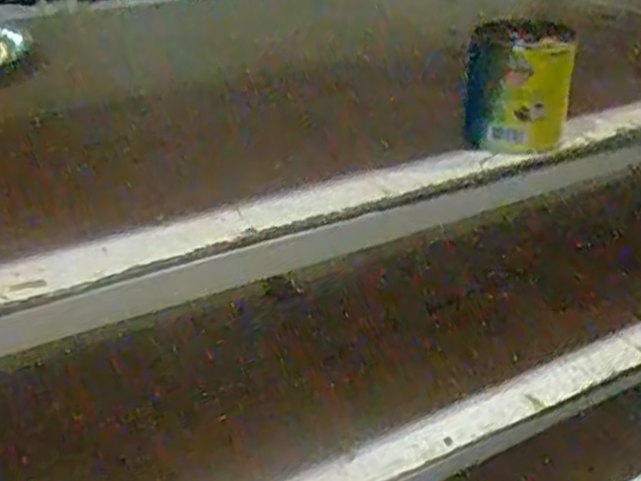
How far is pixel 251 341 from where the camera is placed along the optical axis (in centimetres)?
49.2

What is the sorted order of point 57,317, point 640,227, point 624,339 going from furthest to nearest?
point 624,339, point 640,227, point 57,317

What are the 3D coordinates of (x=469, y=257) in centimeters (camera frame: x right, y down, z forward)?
(11.0, 1.2, 57.0)

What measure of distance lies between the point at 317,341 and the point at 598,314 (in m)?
0.364

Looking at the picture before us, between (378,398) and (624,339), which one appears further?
(624,339)

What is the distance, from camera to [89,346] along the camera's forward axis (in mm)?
417

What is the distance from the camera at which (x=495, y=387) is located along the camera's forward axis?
0.723 meters

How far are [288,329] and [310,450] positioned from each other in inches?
5.49

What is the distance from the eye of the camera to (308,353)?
53.0 cm

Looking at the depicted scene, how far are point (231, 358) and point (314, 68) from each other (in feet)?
2.130

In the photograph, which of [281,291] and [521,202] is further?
[521,202]

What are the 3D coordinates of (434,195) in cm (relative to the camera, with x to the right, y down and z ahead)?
(7.7, -3.0, 52.1)

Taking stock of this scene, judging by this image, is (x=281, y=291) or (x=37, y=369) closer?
(x=37, y=369)

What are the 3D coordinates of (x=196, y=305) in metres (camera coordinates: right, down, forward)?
(-0.072, 0.038, 0.444)

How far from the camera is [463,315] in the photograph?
0.618 meters

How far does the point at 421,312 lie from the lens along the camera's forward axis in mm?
575

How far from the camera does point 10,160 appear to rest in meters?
0.409

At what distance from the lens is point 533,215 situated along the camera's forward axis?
58.3 cm

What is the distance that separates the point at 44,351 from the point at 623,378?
0.579 metres

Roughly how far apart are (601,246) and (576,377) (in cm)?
13.4

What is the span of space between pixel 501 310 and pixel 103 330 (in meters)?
0.357

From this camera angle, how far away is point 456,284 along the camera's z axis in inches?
22.96

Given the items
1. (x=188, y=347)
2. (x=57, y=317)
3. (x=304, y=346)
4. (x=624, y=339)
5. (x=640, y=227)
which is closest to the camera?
(x=57, y=317)
